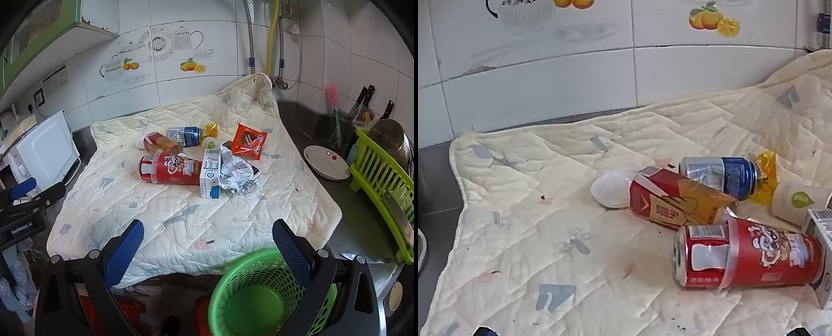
Depth-wise, of the red snack canister at <747, 253> and the blue can at <719, 175>, the nearer is the red snack canister.
The orange-red carton at <676, 204> sits 438 mm from the camera.
The direct distance between the blue can at <719, 175> and the point at <496, 81> works out to 387 mm.
